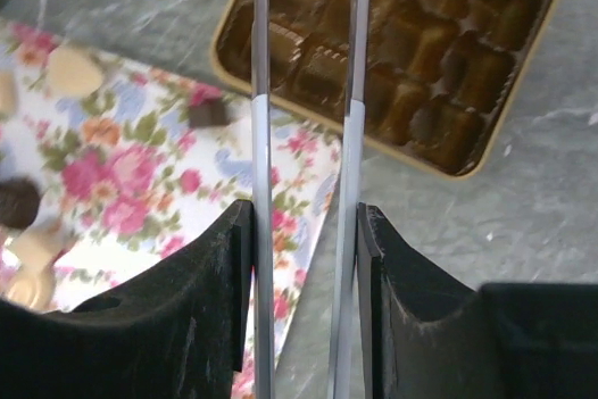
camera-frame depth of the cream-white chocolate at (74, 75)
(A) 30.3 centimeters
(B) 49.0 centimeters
A
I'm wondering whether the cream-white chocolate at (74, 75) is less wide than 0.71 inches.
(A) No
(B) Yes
A
